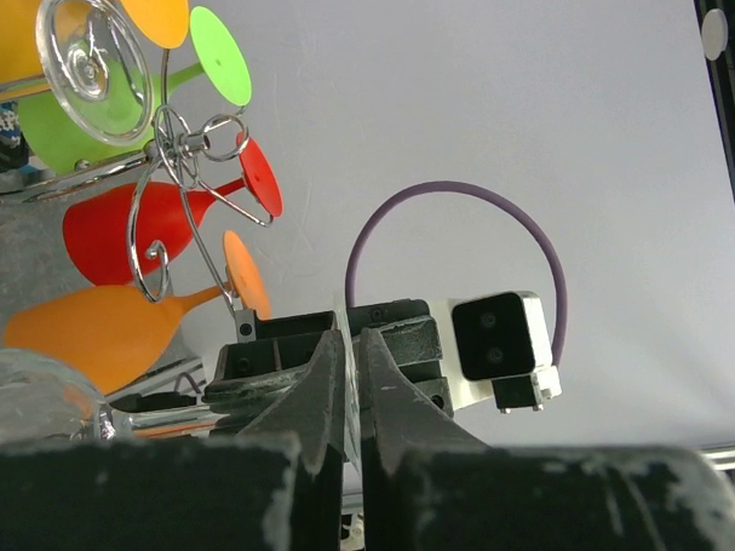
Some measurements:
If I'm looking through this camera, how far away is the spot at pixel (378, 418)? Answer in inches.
3.4 in
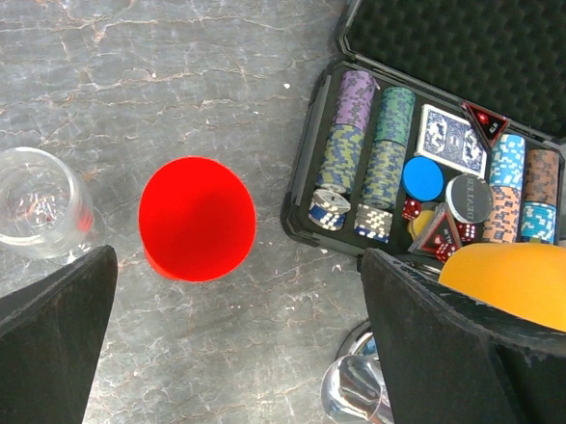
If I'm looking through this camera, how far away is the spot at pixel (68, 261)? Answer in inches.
15.4 in
